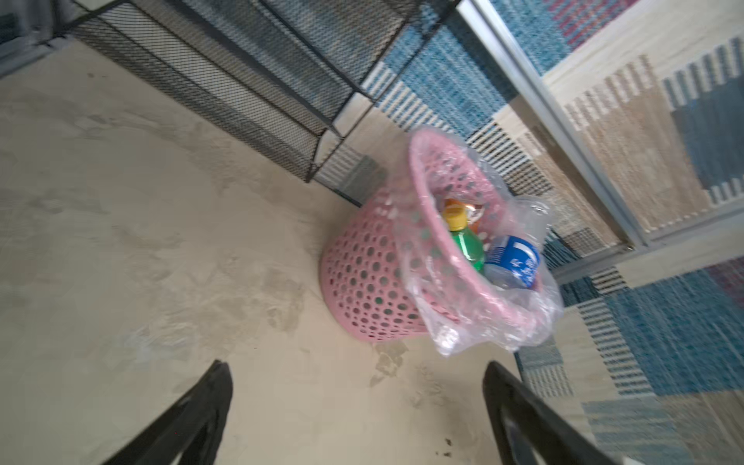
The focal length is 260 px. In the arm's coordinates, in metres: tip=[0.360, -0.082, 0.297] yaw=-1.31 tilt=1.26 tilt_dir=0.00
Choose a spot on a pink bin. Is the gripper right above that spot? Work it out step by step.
Pink bin: pixel (370, 302)
Spot straight below the gripper: (184, 432)
Gap right in the picture ≈ 0.157 m
Gap up in the picture ≈ 0.130 m
Picture right, in the arm's axes = (cos(yaw), sin(yaw)) = (cos(-1.31), sin(-1.31)) = (0.258, -0.966)
Picture up, in the arm's axes = (-sin(yaw), cos(yaw)) = (0.966, 0.258)
Move = gap right · picture right + gap up · picture up = 0.157 · (0.258, -0.966) + 0.130 · (0.966, 0.258) = (0.166, -0.118) m
Goal = tip + move = (0.360, -0.082) + (0.166, -0.118) = (0.526, -0.200) m
Length of the move = √(0.166² + (-0.118)²) = 0.204 m
Lined up (within 0.02 m)? 0.204 ≥ 0.02, so no
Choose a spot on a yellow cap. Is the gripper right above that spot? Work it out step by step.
Yellow cap: pixel (455, 215)
Spot straight below the gripper: (184, 432)
Gap right in the picture ≈ 0.177 m
Gap up in the picture ≈ 0.189 m
Picture right, in the arm's axes = (cos(yaw), sin(yaw)) = (cos(-1.31), sin(-1.31)) = (0.258, -0.966)
Picture up, in the arm's axes = (-sin(yaw), cos(yaw)) = (0.966, 0.258)
Move = gap right · picture right + gap up · picture up = 0.177 · (0.258, -0.966) + 0.189 · (0.966, 0.258) = (0.228, -0.122) m
Goal = tip + move = (0.360, -0.082) + (0.228, -0.122) = (0.588, -0.204) m
Length of the move = √(0.228² + (-0.122)²) = 0.259 m
Lined up (within 0.02 m)? 0.259 ≥ 0.02, so no
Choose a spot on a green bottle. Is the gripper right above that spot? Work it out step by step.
Green bottle: pixel (469, 243)
Spot straight below the gripper: (184, 432)
Gap right in the picture ≈ 0.214 m
Gap up in the picture ≈ 0.174 m
Picture right, in the arm's axes = (cos(yaw), sin(yaw)) = (cos(-1.31), sin(-1.31)) = (0.258, -0.966)
Picture up, in the arm's axes = (-sin(yaw), cos(yaw)) = (0.966, 0.258)
Move = gap right · picture right + gap up · picture up = 0.214 · (0.258, -0.966) + 0.174 · (0.966, 0.258) = (0.223, -0.162) m
Goal = tip + move = (0.360, -0.082) + (0.223, -0.162) = (0.583, -0.244) m
Length of the move = √(0.223² + (-0.162)²) = 0.276 m
Lined up (within 0.02 m)? 0.276 ≥ 0.02, so no
